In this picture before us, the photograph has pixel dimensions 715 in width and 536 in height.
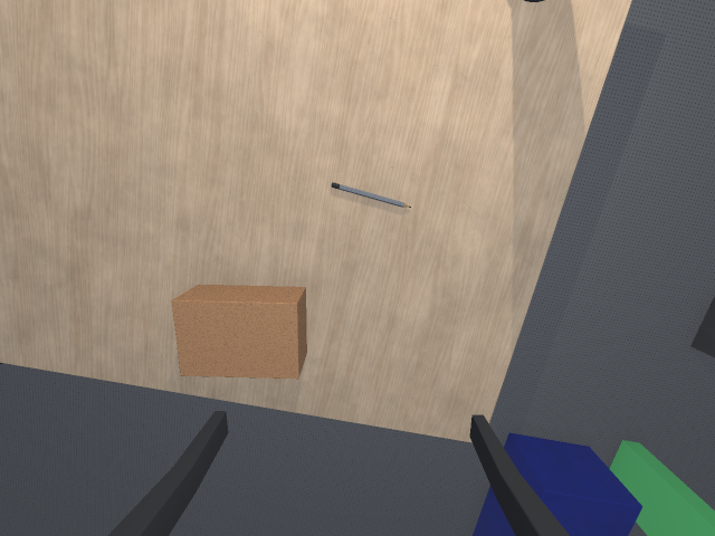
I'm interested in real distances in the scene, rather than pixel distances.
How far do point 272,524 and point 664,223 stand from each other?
2.317m

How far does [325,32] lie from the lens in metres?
0.440

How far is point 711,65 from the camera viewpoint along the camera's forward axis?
1190 millimetres

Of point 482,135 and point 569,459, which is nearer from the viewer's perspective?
point 482,135

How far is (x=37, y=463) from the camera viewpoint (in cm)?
162.5

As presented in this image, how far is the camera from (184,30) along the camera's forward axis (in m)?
0.440

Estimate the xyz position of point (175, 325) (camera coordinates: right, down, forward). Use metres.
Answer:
(-0.256, 0.081, 0.457)

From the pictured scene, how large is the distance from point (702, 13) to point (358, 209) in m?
1.606

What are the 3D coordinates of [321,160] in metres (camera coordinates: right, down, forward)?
(-0.053, -0.159, 0.479)

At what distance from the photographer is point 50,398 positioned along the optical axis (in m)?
1.536

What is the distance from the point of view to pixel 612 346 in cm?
145.7

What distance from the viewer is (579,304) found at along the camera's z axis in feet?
4.627

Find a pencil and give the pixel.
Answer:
(369, 194)

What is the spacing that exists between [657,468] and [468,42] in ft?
6.284

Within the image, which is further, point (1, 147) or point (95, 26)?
point (1, 147)

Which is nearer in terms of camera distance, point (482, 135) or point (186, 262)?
point (482, 135)

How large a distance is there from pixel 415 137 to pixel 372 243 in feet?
0.546

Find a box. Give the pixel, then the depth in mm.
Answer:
(241, 331), 459 mm

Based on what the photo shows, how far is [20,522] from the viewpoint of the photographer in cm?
171.4
